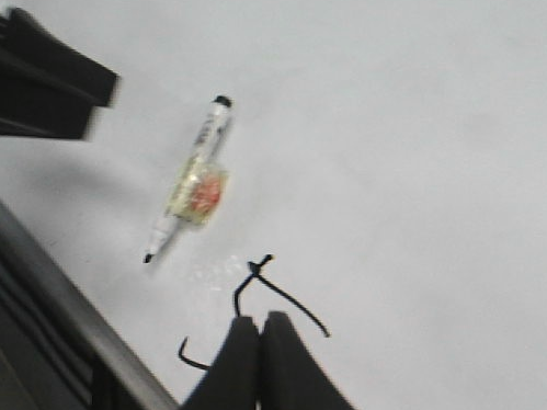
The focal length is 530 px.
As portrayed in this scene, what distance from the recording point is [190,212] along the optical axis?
0.386m

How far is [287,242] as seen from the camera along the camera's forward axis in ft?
1.187

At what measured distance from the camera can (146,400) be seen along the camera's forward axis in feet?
1.186

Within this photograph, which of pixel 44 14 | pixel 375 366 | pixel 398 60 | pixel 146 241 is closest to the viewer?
pixel 375 366

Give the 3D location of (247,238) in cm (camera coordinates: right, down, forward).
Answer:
(-1.9, 2.4, 37.6)

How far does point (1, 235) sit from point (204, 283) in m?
0.210

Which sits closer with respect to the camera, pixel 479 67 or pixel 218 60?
pixel 479 67

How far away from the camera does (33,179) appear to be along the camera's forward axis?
477 mm

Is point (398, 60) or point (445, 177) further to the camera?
point (398, 60)

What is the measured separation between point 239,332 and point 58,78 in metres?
0.194

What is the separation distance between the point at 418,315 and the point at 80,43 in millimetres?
386

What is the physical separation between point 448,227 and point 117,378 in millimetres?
246

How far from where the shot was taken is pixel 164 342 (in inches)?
14.89

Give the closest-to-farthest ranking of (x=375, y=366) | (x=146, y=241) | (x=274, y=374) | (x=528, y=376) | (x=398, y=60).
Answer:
(x=274, y=374) < (x=528, y=376) < (x=375, y=366) < (x=398, y=60) < (x=146, y=241)

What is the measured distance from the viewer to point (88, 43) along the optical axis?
495mm

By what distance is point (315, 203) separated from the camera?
1.185ft

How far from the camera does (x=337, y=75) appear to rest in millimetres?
382

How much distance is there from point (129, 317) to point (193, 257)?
6.6cm

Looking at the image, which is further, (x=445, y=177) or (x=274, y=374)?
(x=445, y=177)

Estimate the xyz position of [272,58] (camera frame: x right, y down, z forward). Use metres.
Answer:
(-0.001, -0.111, 0.409)

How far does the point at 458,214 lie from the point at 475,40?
0.379 feet

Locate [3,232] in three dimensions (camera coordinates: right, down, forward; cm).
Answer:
(-23.4, 2.4, 46.6)

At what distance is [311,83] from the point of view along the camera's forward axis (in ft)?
1.274
